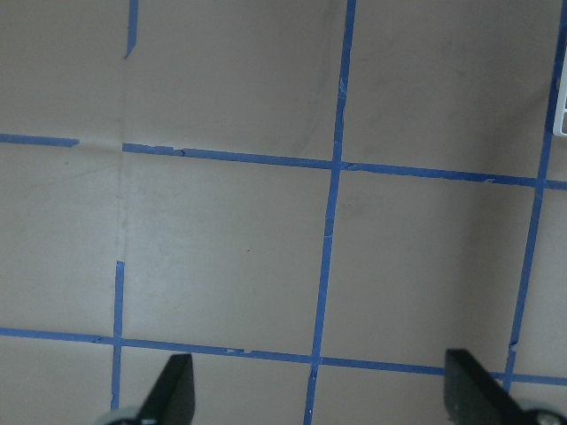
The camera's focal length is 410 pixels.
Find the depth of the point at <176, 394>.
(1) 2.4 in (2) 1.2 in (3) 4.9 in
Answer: (3) 4.9 in
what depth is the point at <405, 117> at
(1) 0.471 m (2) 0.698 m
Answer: (1) 0.471 m
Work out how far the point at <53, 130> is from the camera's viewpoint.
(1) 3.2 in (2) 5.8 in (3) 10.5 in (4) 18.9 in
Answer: (4) 18.9 in
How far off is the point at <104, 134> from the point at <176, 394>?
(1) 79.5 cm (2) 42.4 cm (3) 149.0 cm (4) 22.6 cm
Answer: (2) 42.4 cm
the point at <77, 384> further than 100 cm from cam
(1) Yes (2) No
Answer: (2) No
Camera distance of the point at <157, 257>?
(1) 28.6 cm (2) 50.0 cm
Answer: (2) 50.0 cm
